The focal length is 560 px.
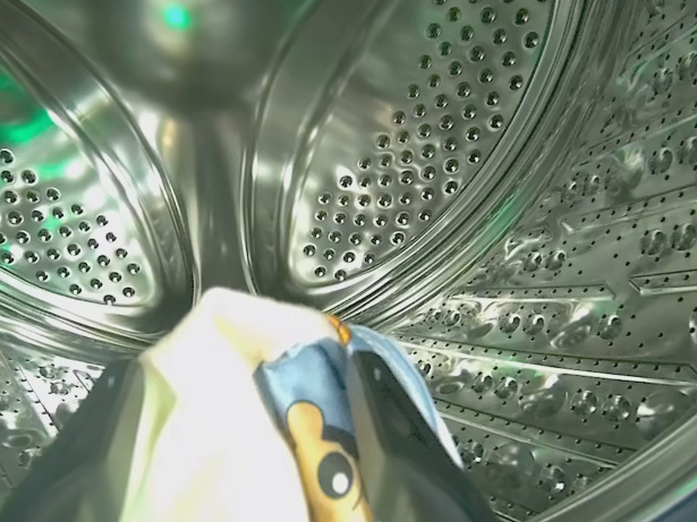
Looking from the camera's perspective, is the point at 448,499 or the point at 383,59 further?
the point at 383,59

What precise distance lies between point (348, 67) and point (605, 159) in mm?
153

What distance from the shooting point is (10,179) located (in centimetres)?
35.2

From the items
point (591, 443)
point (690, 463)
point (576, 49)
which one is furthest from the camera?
point (576, 49)

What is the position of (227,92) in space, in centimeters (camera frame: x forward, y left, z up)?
(31.9, 7.0, 9.7)

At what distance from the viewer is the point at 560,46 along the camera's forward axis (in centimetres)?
35.9

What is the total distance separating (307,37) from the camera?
312 mm

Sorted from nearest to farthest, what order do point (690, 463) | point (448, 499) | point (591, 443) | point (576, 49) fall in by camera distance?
point (448, 499), point (690, 463), point (591, 443), point (576, 49)

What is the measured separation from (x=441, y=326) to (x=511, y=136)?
134 millimetres

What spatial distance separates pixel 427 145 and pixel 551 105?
0.078 meters

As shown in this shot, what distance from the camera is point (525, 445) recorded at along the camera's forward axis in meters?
0.311

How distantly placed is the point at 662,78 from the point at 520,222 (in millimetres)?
116

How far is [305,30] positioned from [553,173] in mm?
179

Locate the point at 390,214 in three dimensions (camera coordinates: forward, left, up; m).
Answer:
(0.410, -0.028, 0.033)

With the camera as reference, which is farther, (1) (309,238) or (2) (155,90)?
(1) (309,238)

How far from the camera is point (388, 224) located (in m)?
0.414

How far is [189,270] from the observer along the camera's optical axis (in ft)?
1.298

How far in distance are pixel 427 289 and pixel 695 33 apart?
212 millimetres

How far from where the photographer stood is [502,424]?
327 millimetres

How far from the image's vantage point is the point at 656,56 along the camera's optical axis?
30.8cm

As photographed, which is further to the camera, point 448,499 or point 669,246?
point 669,246

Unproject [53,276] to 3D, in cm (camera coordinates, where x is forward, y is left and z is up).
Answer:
(39.1, 21.9, -1.2)

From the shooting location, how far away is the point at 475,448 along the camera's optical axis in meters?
0.328
